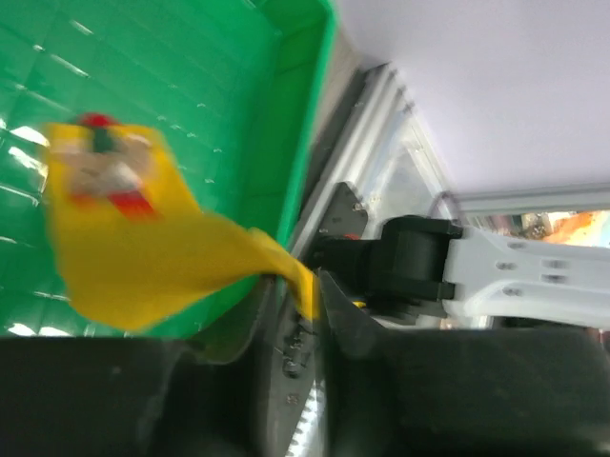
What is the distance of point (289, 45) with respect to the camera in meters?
0.357

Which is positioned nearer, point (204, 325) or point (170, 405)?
point (170, 405)

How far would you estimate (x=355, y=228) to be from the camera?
17.53 inches

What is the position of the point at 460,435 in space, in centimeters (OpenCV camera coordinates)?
(1.2, 1.6, 2.9)

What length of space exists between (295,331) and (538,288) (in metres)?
0.206

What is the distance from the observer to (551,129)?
519 mm

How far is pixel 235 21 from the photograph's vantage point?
0.330m

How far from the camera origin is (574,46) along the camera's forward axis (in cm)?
42.3

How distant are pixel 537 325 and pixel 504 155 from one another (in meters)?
0.396

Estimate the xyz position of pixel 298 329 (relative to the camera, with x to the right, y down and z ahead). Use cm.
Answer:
(-0.7, 9.5, 35.9)

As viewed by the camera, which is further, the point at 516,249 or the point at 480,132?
the point at 480,132

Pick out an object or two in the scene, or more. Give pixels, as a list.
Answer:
- sock [144, 248]

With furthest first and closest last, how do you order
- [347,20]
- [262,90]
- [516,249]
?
[347,20], [262,90], [516,249]

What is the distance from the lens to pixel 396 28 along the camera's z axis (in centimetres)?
47.5

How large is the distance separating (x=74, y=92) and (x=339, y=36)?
326mm

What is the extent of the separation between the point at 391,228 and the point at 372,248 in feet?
0.101

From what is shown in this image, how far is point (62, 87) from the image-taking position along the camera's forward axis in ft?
0.753

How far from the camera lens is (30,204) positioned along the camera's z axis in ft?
0.706
